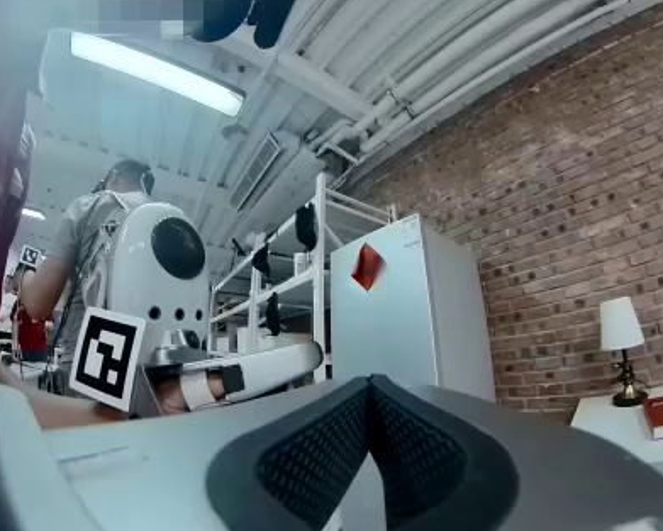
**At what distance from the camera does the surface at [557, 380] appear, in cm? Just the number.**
79.4

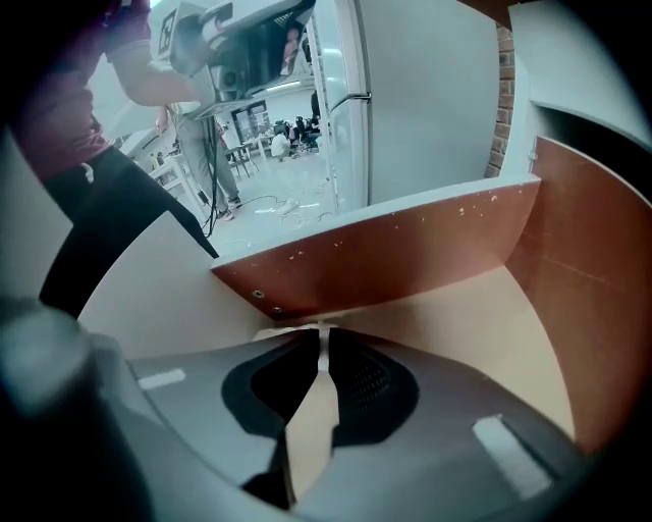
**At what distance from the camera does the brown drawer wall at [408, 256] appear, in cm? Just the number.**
9.7

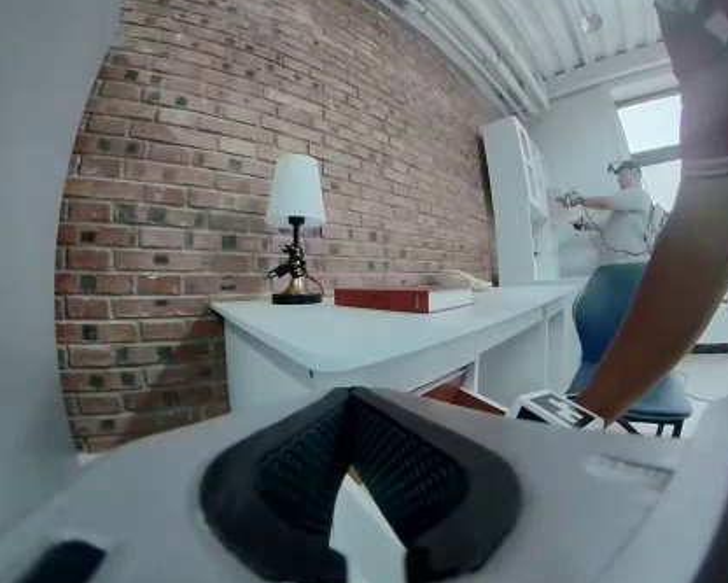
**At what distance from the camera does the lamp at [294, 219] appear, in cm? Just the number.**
61.2

